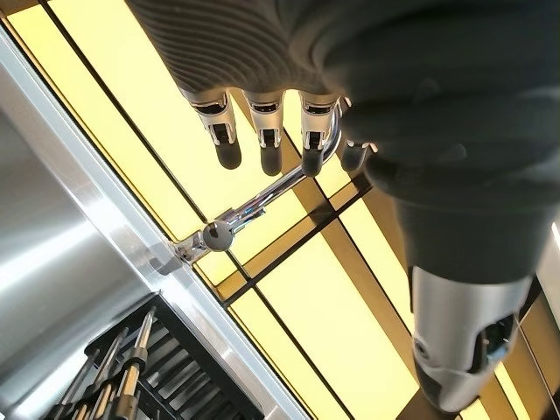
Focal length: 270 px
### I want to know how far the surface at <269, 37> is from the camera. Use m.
approximately 0.059 meters

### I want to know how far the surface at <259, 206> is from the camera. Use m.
approximately 0.433 meters

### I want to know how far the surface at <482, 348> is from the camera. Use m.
approximately 0.063 meters

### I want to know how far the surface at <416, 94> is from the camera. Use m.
approximately 0.046 meters

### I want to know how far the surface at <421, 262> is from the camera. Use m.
approximately 0.061 meters

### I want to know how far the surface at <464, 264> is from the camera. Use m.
approximately 0.054 meters

